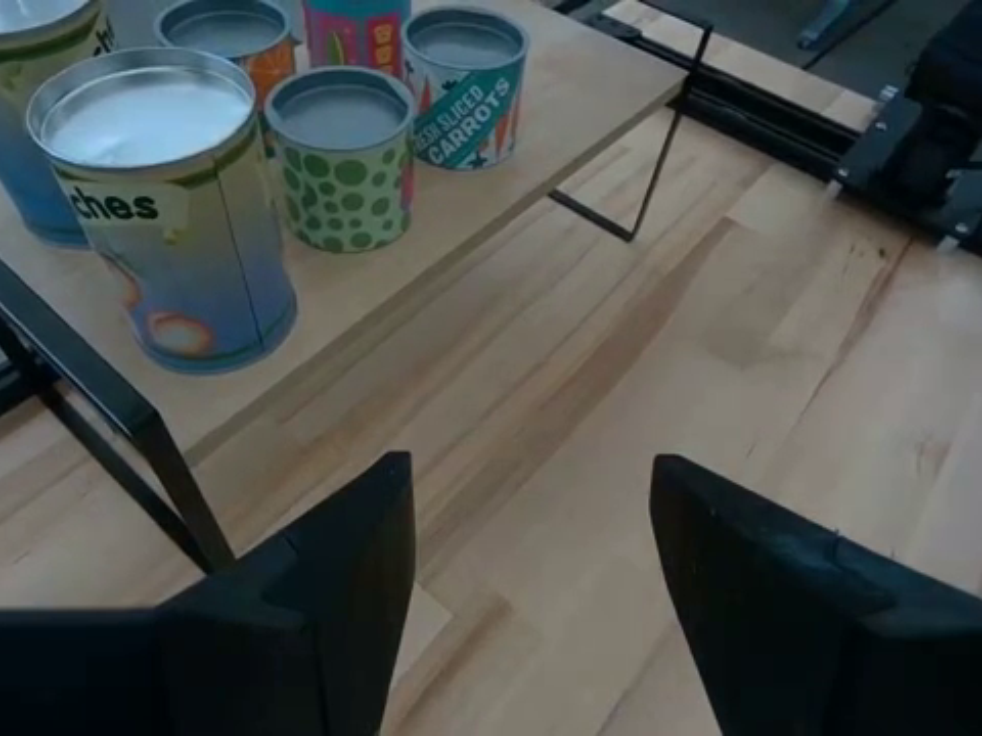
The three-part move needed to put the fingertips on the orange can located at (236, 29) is 13.2 centimetres left, 10.5 centimetres up and 26.4 centimetres forward.
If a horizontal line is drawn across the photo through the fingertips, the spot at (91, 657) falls below it.
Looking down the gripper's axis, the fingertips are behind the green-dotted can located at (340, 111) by 21.1 centimetres.
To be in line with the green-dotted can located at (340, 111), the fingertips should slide 7.3 centimetres left.
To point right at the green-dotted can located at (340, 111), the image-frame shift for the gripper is up.
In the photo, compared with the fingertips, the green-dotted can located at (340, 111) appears higher.
